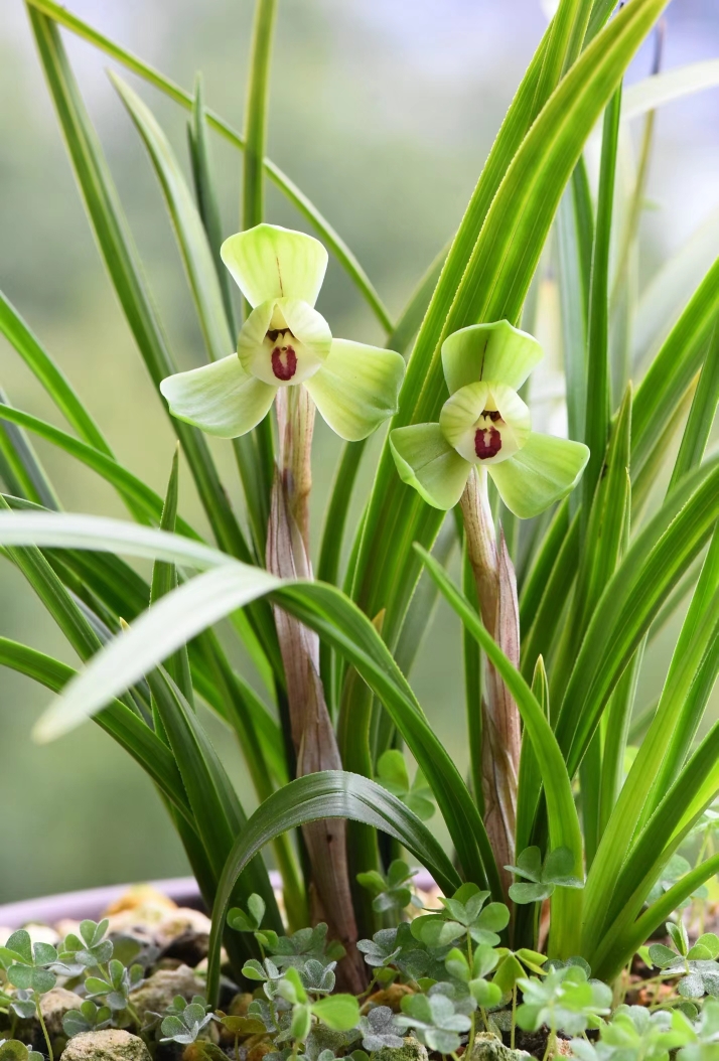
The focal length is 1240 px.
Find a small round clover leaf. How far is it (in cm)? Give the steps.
Position in the image: (563, 1002)
Edge pixels: (518, 1008), (610, 998)
Apparent size = sqrt((610 - 518)^2 + (1008 - 998)^2) = 93 px
Actual size ≈ 1.3 cm
Distance from the camera = focal length * actual size / apparent size = 1240 * 1.3 / 93 = 17.3 cm
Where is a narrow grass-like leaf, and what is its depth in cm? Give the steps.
Position in the image: (130, 271)
Edge pixels: (29, 5), (268, 631)
Apparent size = sqrt((268 - 29)^2 + (631 - 5)^2) = 670 px
Actual size ≈ 14.1 cm
Distance from the camera = focal length * actual size / apparent size = 1240 * 14.1 / 670 = 26.1 cm
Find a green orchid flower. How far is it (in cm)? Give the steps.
Position in the image: (286, 348)
Edge pixels: (222, 244), (347, 439)
Apparent size = sqrt((347 - 222)^2 + (439 - 244)^2) = 232 px
Actual size ≈ 3.9 cm
Distance from the camera = focal length * actual size / apparent size = 1240 * 3.9 / 232 = 20.8 cm
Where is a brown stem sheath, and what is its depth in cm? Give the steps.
Position in the image: (309, 679)
Edge pixels: (279, 391), (347, 989)
Apparent size = sqrt((347 - 279)^2 + (989 - 391)^2) = 602 px
Actual size ≈ 11.0 cm
Distance from the camera = focal length * actual size / apparent size = 1240 * 11.0 / 602 = 22.7 cm
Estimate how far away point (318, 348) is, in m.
0.206
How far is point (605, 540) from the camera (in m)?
0.225
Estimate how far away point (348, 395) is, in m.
0.211
